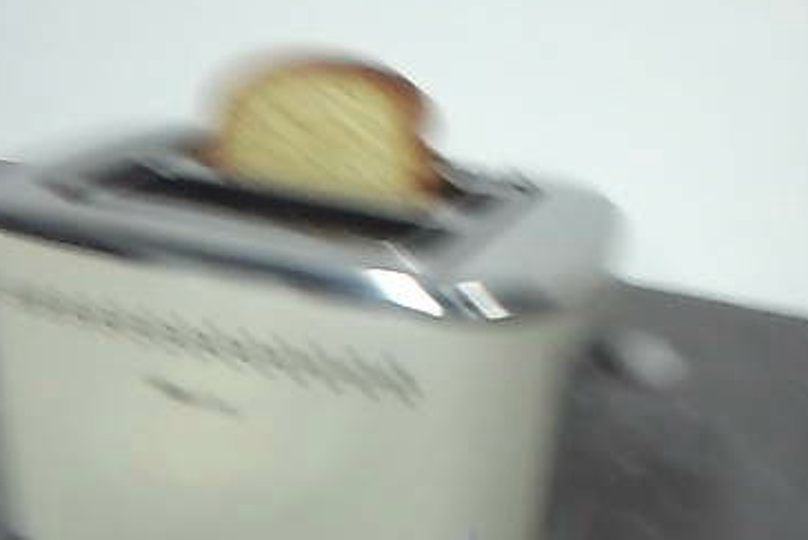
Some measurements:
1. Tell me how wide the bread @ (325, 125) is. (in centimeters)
roughly 5 cm
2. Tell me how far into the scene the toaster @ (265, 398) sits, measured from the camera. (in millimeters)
roughly 352 mm
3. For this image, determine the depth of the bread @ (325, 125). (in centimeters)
roughly 37 cm
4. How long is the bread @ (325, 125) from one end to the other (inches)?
roughly 3 in
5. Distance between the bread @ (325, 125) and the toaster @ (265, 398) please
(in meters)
roughly 0.10 m
